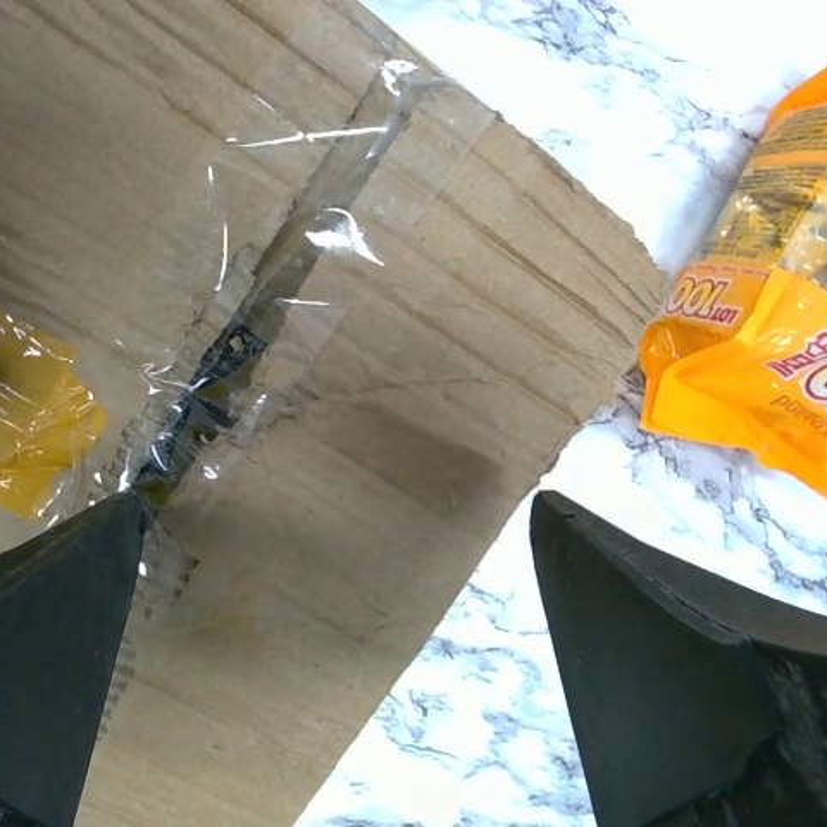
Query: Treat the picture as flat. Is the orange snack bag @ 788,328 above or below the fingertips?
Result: above
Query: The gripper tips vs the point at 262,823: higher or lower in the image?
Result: higher
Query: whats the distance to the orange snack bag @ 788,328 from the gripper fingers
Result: 23.6 cm
